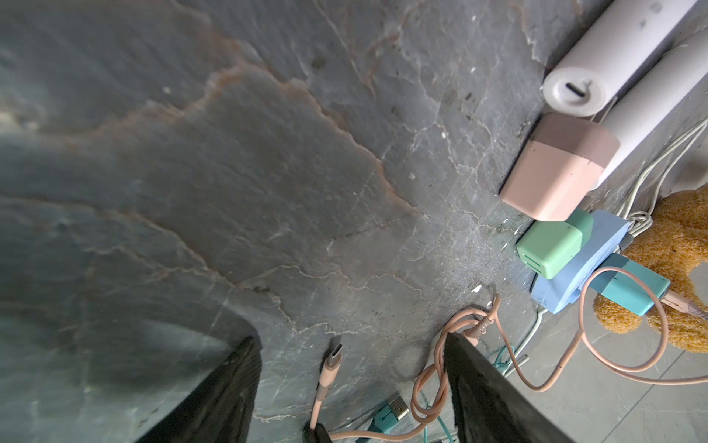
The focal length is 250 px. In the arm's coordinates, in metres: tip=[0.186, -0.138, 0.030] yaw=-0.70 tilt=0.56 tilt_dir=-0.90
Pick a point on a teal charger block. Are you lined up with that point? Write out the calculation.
Teal charger block: pixel (551, 242)
Where the gripper would land: (328, 310)
Error right in the image ≈ 0.166 m
Error up in the image ≈ -0.021 m (measured in the arm's xy plane; from this camera angle, the point appears above the landing spot)
Image right, in the arm's axes = (cos(yaw), sin(yaw)) = (cos(-0.70), sin(-0.70)) = (0.765, -0.644)
Image up, in the arm's axes = (-sin(yaw), cos(yaw)) = (0.644, 0.765)
Move = error right × image right + error up × image up = 0.166 × (0.765, -0.644) + (-0.021) × (0.644, 0.765) = (0.113, -0.123) m
New position = tip + move = (0.186, -0.138) + (0.113, -0.123) = (0.299, -0.261) m
Length of the move = √(0.113² + (-0.123)²) = 0.167 m
Lined up (within 0.02 m)? 0.167 ≥ 0.02, so no
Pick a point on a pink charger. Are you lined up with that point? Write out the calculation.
Pink charger: pixel (569, 151)
Where the gripper would land: (328, 310)
Error right in the image ≈ 0.113 m
Error up in the image ≈ 0.053 m
Image right, in the arm's axes = (cos(yaw), sin(yaw)) = (cos(-0.70), sin(-0.70)) = (0.765, -0.644)
Image up, in the arm's axes = (-sin(yaw), cos(yaw)) = (0.644, 0.765)
Move = error right × image right + error up × image up = 0.113 × (0.765, -0.644) + 0.053 × (0.644, 0.765) = (0.121, -0.032) m
New position = tip + move = (0.186, -0.138) + (0.121, -0.032) = (0.307, -0.170) m
Length of the move = √(0.121² + (-0.032)²) = 0.125 m
Lined up (within 0.02 m)? 0.125 ≥ 0.02, so no
